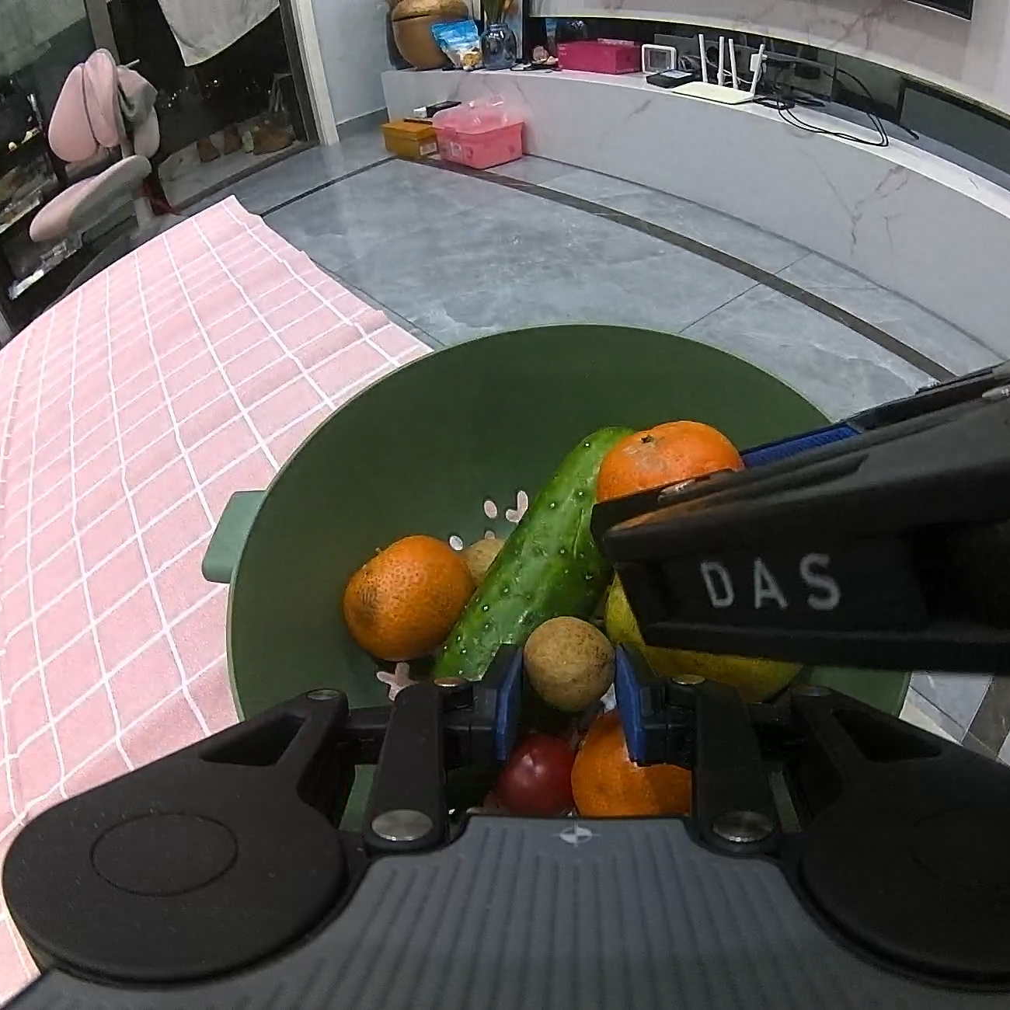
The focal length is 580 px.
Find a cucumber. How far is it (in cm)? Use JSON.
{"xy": [548, 569], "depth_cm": 18.1}
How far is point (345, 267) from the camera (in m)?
1.276
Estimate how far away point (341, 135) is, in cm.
222.2
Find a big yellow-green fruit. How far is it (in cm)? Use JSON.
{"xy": [759, 678], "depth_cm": 15.7}
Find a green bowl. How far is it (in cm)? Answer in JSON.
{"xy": [470, 426], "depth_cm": 22.3}
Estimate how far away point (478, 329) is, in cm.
105.2
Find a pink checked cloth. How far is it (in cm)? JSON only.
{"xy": [103, 444], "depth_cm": 31.3}
